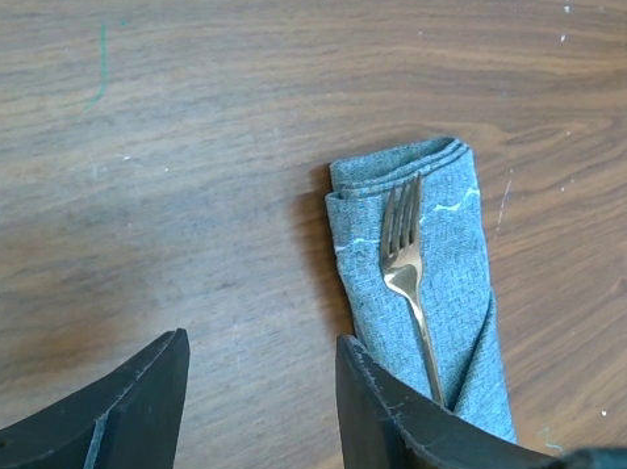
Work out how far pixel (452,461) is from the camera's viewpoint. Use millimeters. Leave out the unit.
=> 63
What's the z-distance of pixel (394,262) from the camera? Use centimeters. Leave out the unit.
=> 24.4
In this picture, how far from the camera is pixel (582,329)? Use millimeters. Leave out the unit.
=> 369
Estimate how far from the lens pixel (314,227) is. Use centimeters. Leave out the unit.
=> 25.3
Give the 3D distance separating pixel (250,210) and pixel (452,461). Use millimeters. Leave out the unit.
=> 182
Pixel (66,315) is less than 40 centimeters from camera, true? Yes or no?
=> yes
